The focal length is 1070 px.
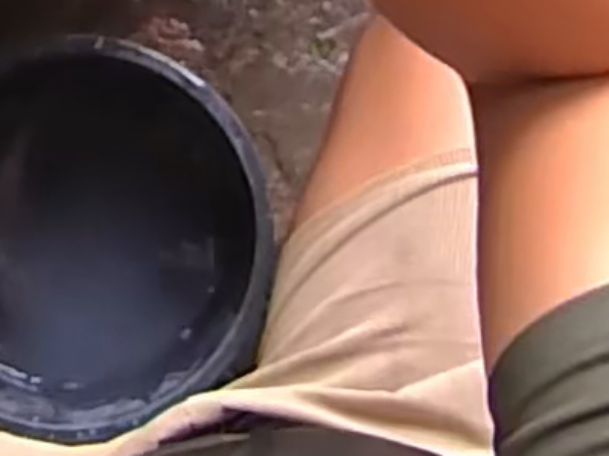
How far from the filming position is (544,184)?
0.309 metres

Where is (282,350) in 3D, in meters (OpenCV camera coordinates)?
(-0.015, 0.079, 0.686)

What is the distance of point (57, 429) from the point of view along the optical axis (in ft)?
2.353

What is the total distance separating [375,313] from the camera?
0.639m

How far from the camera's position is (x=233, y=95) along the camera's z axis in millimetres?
956

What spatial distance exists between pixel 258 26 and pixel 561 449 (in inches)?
29.10

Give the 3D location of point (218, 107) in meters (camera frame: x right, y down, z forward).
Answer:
(-0.060, -0.083, 0.741)

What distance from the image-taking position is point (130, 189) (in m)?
0.880

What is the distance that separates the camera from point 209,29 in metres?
0.951

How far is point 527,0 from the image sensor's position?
0.289m

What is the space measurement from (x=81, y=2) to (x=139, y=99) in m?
0.116

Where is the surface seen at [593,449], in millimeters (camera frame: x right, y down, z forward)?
(68, 53, 256)

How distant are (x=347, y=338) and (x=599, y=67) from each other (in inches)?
14.70

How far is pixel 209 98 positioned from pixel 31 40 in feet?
0.781

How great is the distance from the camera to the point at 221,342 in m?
0.743

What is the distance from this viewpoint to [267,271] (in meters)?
0.740

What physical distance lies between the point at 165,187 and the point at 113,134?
0.061 metres
